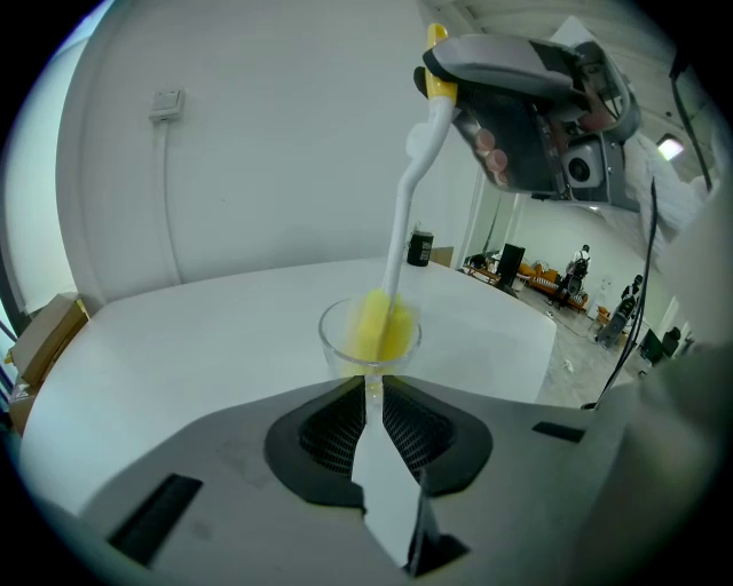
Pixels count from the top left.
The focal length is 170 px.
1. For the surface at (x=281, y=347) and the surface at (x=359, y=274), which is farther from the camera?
The surface at (x=359, y=274).
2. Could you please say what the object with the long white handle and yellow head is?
A cleaning brush
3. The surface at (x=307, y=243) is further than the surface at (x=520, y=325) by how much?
~0.248 m.
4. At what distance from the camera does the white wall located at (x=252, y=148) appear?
~0.339 m.
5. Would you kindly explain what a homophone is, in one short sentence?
A homophone is a word that sounds the same as another word but has a different meaning.
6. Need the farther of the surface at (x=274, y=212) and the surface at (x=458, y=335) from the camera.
The surface at (x=274, y=212).
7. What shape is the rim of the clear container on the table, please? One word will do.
Round
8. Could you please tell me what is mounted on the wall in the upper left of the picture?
A white switch or socket box
